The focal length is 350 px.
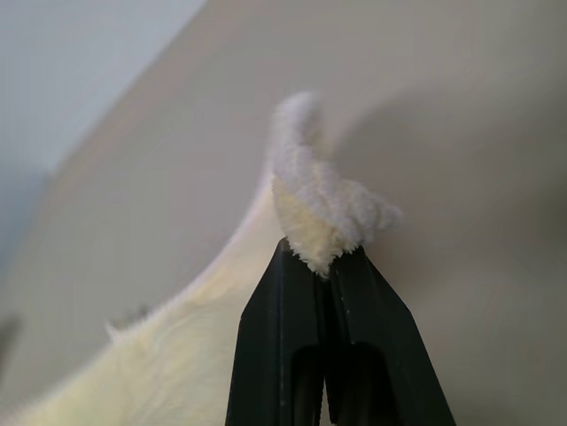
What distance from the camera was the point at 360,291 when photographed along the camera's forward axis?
2.56 inches

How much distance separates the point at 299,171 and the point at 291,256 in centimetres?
2.1

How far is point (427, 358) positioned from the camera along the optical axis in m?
0.061

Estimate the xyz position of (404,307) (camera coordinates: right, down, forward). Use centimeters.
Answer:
(2.4, 1.8, 6.6)

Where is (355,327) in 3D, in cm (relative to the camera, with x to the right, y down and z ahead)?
(1.3, 2.0, 6.0)

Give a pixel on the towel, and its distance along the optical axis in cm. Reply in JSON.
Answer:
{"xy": [318, 213], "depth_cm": 7.5}

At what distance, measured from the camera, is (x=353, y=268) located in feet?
0.225

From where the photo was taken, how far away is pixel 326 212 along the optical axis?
7.5cm

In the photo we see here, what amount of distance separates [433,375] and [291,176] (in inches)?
1.91

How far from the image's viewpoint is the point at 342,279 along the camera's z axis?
0.067 metres

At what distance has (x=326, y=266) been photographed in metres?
0.070

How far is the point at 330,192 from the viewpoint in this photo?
0.077m

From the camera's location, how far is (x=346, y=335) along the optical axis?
0.060 metres
